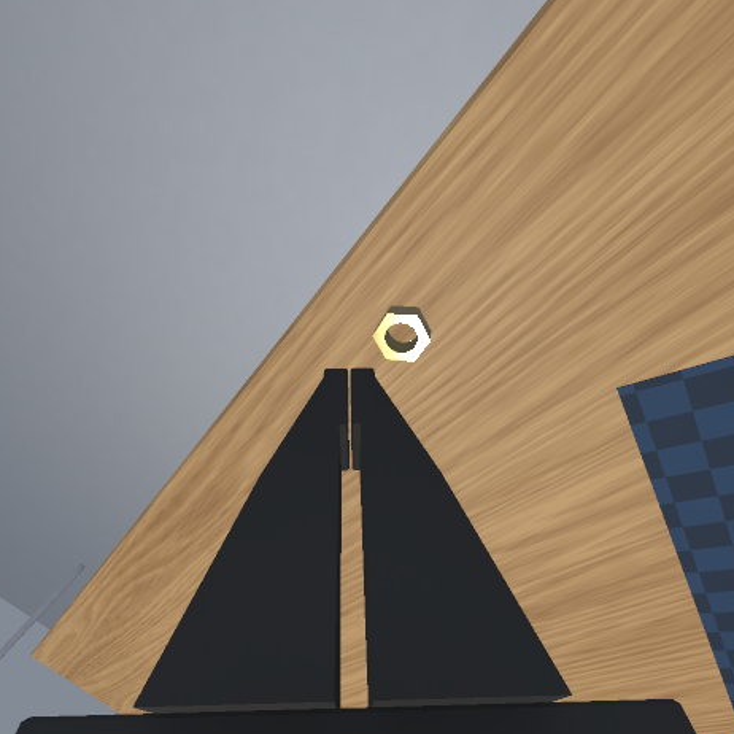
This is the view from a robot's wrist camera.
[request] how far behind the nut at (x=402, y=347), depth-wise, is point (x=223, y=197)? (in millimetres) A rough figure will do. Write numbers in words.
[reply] Seven hundred ninety millimetres.
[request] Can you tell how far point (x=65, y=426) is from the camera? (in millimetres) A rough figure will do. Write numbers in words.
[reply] One thousand five hundred eighty-six millimetres.
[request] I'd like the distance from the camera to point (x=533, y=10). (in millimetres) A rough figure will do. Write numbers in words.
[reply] Six hundred thirty-five millimetres.
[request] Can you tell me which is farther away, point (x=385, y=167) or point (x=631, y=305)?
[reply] Point (x=385, y=167).
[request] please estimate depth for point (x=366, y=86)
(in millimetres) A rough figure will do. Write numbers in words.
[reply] Seven hundred forty-two millimetres.
